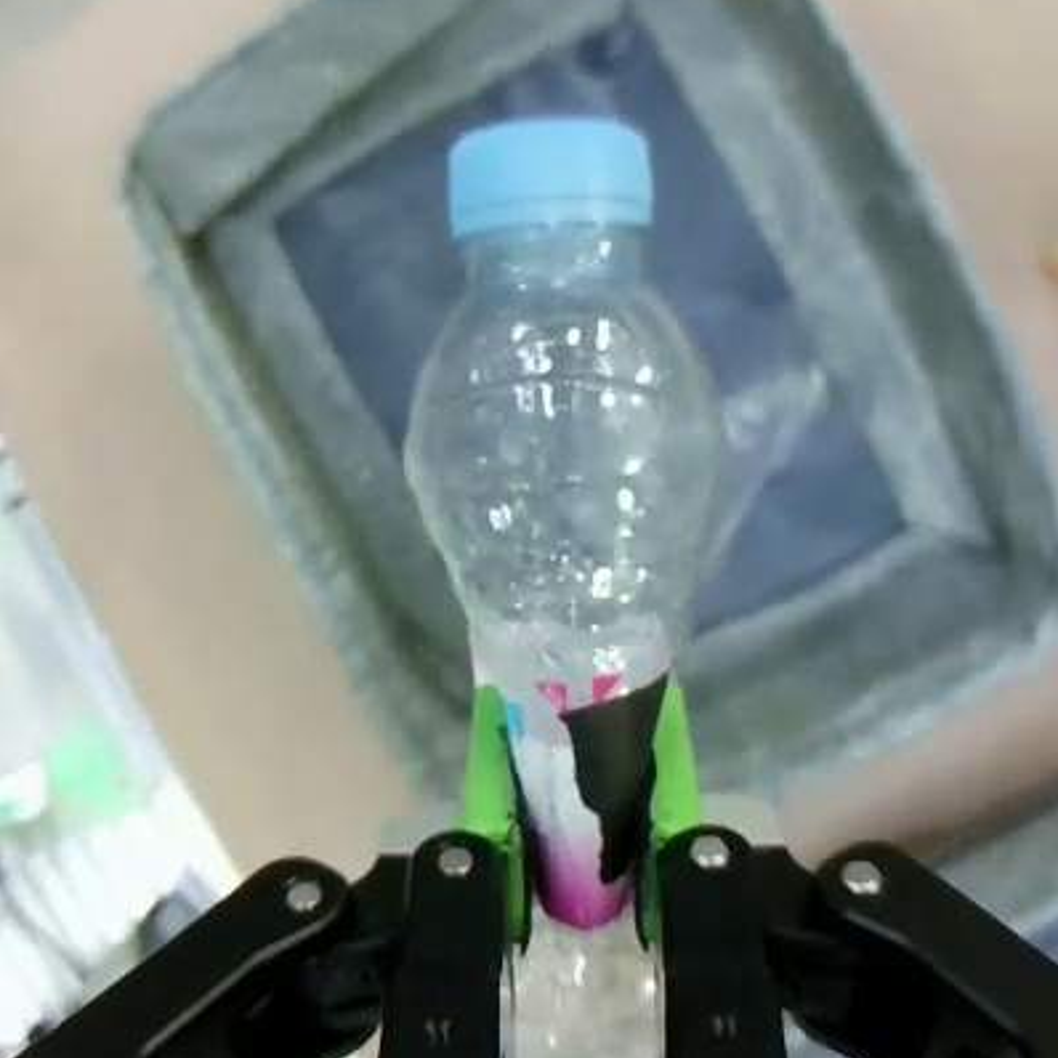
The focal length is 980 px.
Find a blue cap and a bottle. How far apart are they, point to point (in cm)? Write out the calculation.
Blue cap: pixel (527, 171), depth ≈ 13.3 cm
Bottle: pixel (564, 429), depth ≈ 12.9 cm
Offset across the image ≈ 3.7 cm
Depth offset = 13.3 − 12.9 = 0.4 cm
Distance = √(offset across the image² + depth offset²) = √(3.7² + 0.4²) = 3.7 cm
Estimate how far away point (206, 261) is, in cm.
34.3
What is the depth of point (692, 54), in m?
0.326
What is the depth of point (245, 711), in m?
0.378
